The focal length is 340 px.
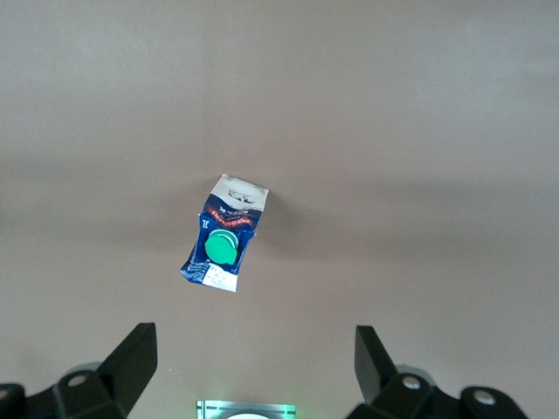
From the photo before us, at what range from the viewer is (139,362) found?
131mm

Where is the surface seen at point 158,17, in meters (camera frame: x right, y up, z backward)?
(-0.166, 0.261, -0.451)

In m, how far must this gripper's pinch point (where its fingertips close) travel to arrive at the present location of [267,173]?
0.372

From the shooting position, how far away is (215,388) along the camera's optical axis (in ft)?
2.133

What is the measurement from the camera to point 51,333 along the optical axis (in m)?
0.614

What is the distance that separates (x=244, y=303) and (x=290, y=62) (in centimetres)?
39.5

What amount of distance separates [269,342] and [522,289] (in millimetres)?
450

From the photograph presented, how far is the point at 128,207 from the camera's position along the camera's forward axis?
536 mm

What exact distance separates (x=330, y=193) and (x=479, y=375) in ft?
1.524

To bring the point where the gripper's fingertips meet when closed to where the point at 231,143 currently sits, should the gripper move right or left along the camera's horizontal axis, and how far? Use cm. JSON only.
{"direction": "left", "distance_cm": 6.3}

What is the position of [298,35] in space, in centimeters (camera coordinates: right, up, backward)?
(2.3, 23.9, -45.6)

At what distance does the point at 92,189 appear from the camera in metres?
0.528

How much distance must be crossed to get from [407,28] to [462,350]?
55.3 centimetres

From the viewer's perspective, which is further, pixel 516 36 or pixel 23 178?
pixel 23 178

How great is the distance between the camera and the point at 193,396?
657mm

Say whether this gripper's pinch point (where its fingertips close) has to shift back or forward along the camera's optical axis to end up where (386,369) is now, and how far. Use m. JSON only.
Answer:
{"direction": "back", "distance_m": 0.049}

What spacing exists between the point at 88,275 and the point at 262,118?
39.9 centimetres

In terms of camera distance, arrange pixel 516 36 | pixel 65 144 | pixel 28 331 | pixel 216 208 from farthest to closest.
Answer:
pixel 28 331, pixel 65 144, pixel 516 36, pixel 216 208

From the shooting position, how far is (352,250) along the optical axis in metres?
0.555

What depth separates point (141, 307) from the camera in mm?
595

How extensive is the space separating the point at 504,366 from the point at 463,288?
0.640 ft

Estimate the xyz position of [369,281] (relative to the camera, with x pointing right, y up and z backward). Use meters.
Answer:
(0.149, -0.120, -0.572)

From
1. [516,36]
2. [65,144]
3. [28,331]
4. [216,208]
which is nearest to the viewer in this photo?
[216,208]

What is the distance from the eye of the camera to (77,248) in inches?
22.05

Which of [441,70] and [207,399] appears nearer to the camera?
[441,70]

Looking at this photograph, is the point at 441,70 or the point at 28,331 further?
the point at 28,331

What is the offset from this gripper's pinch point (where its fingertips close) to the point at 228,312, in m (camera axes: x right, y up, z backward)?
(-0.083, -0.119, -0.431)
